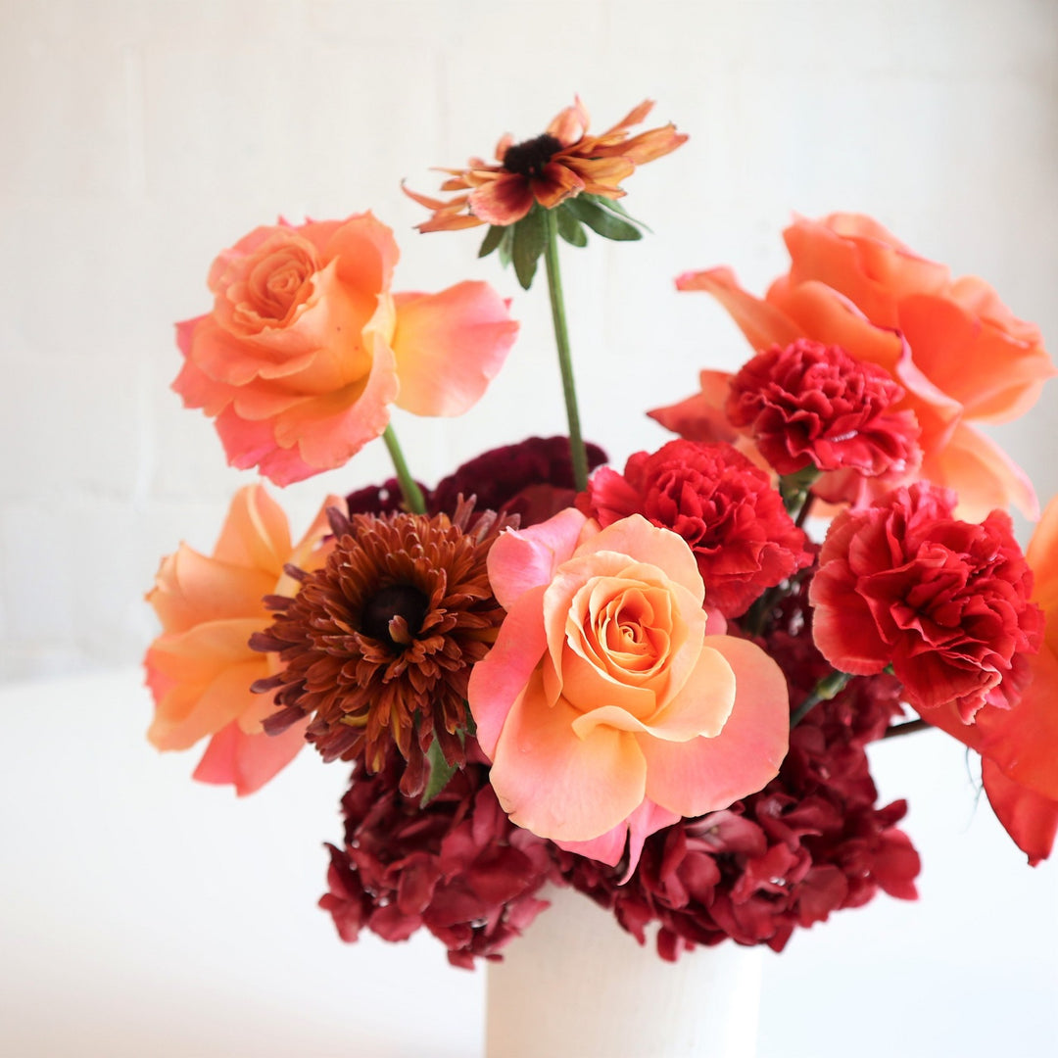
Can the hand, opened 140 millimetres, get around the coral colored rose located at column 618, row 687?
Yes.
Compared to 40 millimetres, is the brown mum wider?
Yes.
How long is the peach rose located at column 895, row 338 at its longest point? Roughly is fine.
The longest side of the peach rose located at column 895, row 338 is approximately 120 millimetres.
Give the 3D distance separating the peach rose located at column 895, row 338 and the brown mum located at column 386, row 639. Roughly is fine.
Taking depth into account, the peach rose located at column 895, row 338 and the brown mum located at column 386, row 639 are 192 millimetres apart.
